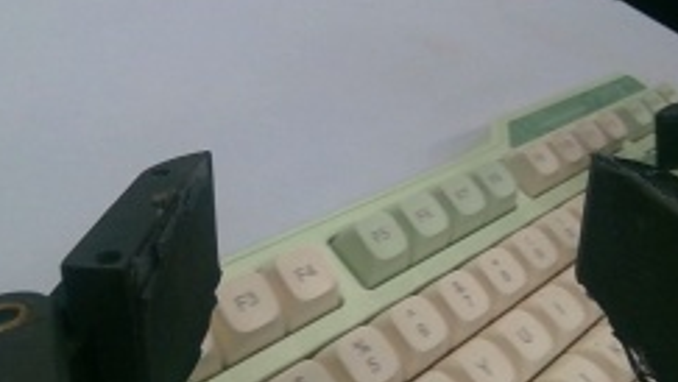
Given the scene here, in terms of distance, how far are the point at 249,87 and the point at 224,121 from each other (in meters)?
0.029

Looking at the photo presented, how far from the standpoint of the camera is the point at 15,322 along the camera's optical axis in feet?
0.225

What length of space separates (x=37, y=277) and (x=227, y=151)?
0.089 m

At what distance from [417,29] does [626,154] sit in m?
0.158

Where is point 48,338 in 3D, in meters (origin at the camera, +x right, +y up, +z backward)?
(-0.032, -0.016, -0.066)

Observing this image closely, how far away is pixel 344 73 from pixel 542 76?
0.134 m

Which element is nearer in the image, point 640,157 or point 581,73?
point 640,157

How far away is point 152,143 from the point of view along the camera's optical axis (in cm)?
23.9

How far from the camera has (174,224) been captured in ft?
0.269

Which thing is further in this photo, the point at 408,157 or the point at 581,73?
the point at 581,73

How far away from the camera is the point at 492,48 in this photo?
1.246 feet

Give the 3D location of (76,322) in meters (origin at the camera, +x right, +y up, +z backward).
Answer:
(-0.031, -0.015, -0.071)

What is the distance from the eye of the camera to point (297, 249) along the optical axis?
16.2 cm

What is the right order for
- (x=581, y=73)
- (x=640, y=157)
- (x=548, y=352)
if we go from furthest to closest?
(x=581, y=73), (x=640, y=157), (x=548, y=352)

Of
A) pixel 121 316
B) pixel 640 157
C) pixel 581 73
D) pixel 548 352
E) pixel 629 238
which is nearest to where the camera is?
pixel 121 316

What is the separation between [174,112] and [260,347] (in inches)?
5.45

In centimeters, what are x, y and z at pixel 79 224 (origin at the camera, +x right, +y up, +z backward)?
(-8.6, -1.1, -20.0)

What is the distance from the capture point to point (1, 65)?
0.250 m

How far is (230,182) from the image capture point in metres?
0.234

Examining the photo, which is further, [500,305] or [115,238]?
[500,305]

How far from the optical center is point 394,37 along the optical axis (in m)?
0.357

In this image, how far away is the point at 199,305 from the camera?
0.093 metres

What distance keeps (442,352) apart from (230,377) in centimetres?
5.7
